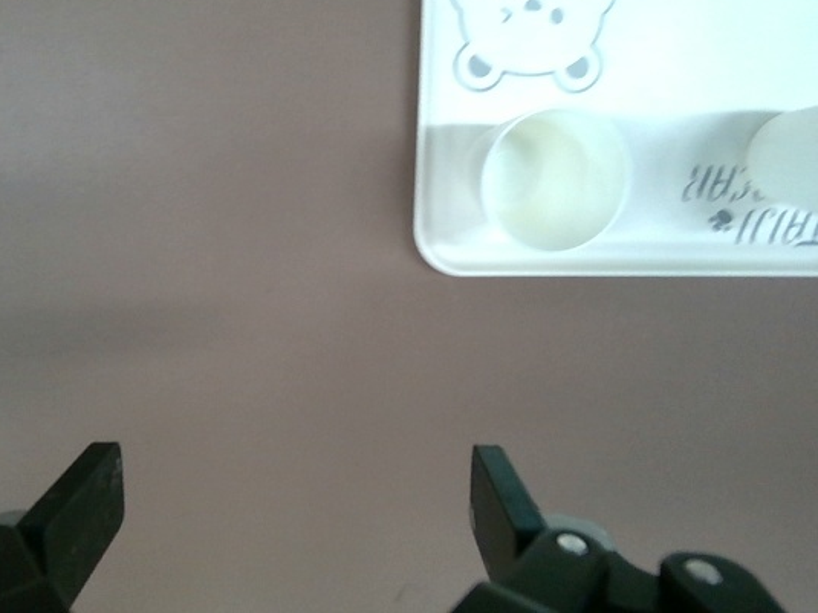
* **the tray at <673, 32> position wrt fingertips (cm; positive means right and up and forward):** (+22, +18, +22)
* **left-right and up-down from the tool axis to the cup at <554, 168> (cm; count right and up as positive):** (+15, +10)
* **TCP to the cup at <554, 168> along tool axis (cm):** 22
